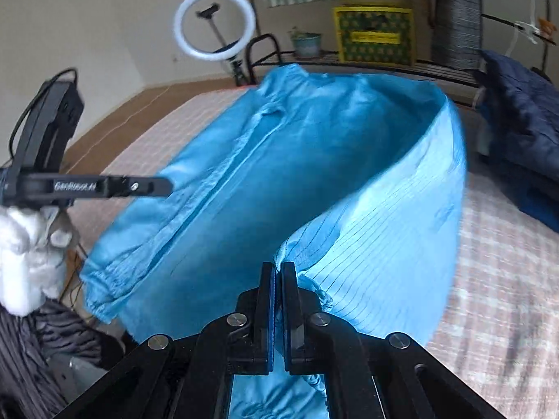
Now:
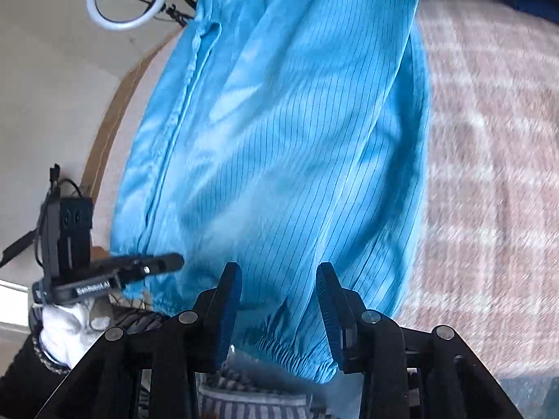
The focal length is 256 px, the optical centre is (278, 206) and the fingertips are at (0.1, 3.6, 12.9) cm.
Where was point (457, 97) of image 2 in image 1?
[456, 275]
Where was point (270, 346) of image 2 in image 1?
out of view
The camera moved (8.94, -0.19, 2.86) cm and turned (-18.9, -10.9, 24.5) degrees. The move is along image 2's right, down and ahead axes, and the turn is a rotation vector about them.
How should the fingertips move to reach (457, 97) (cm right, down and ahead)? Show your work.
In image 1: (456, 275)
Lens distortion: too large to triangulate
Depth by eye ≈ 14.6 cm
Right of the camera ≈ 13.6 cm
Down from the camera ≈ -8.3 cm
Offset = (right, down, depth) − fingertips = (13.6, -8.3, 14.6) − (0.1, 3.6, 12.9) = (13.5, -11.9, 1.7) cm
Between the fingers? no
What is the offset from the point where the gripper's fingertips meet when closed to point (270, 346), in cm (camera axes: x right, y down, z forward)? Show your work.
In image 1: out of view, so can't triangulate
Depth by eye ≈ 16.6 cm
Right of the camera ≈ -0.6 cm
Down from the camera ≈ 10.2 cm
Offset = (right, down, depth) − fingertips = (-0.6, 10.2, 16.6) − (0.1, 3.6, 12.9) = (-0.7, 6.6, 3.7) cm
Between the fingers? no
